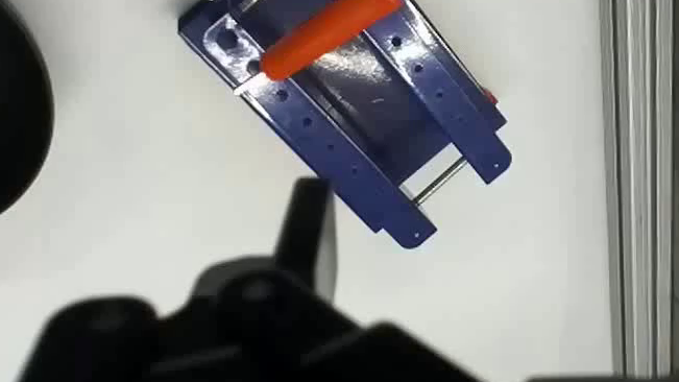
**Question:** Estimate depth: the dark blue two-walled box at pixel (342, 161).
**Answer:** 406 millimetres

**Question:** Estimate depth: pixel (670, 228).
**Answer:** 483 millimetres

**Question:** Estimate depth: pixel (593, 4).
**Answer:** 435 millimetres

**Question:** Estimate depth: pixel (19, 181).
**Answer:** 402 millimetres

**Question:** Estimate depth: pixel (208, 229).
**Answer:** 470 millimetres

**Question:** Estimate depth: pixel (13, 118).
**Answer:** 409 millimetres

